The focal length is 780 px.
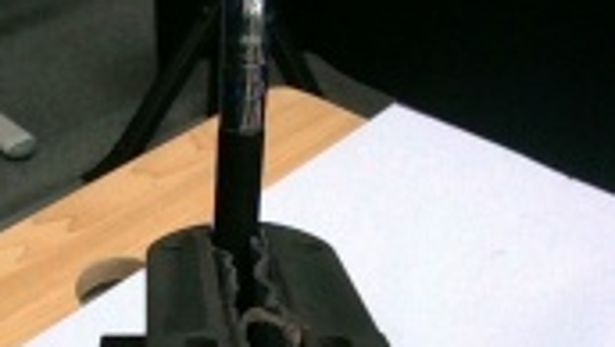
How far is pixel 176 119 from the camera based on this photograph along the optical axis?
1.716 m

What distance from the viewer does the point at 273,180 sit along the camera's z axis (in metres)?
0.509

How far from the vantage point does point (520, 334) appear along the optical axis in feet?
1.296

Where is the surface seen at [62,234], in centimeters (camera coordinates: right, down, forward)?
(-14.4, 3.5, 44.1)

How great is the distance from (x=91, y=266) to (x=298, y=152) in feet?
0.575

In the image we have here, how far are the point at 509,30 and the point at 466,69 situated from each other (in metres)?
0.090

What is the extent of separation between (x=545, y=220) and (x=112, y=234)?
249 mm

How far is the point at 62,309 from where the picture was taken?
1.288ft

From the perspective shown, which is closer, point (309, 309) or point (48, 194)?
point (309, 309)

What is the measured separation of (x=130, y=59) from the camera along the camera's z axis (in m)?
1.896

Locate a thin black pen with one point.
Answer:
(244, 91)

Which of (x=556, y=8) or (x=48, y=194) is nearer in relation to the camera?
(x=556, y=8)

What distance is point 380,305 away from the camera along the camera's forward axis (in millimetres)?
398

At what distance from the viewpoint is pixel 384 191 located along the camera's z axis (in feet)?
1.572

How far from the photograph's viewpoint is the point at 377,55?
4.195 ft

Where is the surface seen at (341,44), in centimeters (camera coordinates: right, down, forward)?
(4.8, -20.6, 133.2)

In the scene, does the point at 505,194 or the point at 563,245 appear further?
the point at 505,194

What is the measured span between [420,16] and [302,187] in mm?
770
